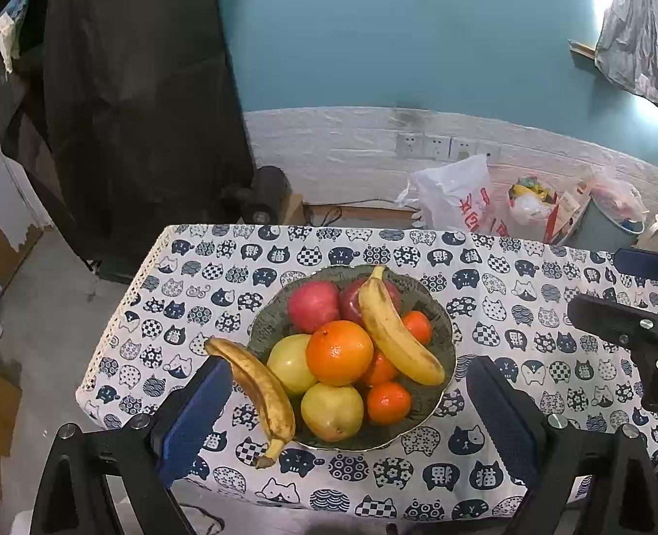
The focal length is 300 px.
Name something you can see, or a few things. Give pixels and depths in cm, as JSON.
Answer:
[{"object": "dark green bowl", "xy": [272, 317], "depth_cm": 38.6}, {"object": "table", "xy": [520, 286], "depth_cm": 39.3}, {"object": "banana", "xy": [399, 334], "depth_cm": 28.6}]

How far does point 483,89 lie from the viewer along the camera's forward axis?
667mm

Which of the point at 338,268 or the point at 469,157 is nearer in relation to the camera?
the point at 338,268

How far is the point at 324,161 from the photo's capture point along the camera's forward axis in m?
0.977

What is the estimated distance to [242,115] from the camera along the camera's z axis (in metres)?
0.882

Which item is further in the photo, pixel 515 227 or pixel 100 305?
pixel 100 305

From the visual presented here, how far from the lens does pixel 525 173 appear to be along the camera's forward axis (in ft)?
2.656

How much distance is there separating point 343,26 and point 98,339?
1.341 metres

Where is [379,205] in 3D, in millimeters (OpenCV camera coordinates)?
(182, -226, 1068)

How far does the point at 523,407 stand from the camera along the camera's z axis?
0.071 meters

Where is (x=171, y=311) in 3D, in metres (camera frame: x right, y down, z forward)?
(-0.263, 0.071, 0.443)

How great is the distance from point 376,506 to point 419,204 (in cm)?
79.2

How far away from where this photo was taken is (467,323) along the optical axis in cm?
35.1

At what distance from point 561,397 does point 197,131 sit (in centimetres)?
93.8

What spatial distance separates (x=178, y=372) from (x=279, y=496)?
22.7cm

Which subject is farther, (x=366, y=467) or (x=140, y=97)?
(x=140, y=97)

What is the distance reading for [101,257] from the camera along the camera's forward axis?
83.9cm

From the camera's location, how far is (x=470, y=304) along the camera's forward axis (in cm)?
36.6
